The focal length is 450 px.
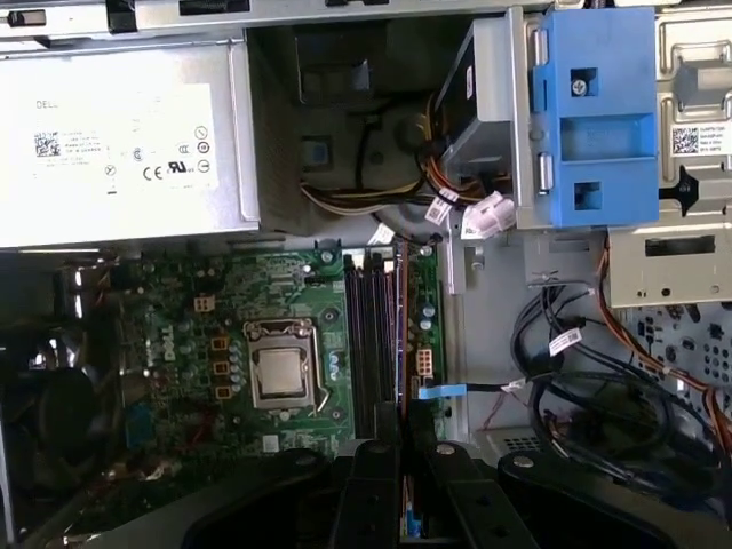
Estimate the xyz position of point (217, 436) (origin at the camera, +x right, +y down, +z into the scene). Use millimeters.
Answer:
(-113, 119, 342)

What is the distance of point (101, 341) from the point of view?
27.3cm

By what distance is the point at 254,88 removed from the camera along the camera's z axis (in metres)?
0.191

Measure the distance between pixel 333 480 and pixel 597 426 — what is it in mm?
281

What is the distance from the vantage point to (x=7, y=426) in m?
0.199

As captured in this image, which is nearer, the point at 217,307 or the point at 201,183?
the point at 201,183

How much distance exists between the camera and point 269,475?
0.099 m

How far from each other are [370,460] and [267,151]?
0.152m

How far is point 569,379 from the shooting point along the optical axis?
1.111 feet

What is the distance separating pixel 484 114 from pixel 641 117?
0.198 ft

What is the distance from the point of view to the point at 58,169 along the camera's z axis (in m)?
0.186

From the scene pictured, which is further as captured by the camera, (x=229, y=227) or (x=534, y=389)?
(x=534, y=389)

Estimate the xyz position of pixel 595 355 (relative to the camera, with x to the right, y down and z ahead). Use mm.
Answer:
(160, 53, 314)

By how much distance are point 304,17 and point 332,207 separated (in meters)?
0.155

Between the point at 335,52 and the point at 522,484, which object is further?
the point at 335,52

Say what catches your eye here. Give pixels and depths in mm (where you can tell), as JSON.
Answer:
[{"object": "blue drive bracket", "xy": [595, 127], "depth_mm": 178}, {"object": "grey power supply", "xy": [114, 149], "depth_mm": 185}, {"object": "ram", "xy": [402, 332]}, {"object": "processor socket", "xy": [279, 371], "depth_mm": 333}]

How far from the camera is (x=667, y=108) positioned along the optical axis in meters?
0.181

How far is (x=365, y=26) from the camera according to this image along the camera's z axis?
18.0 cm
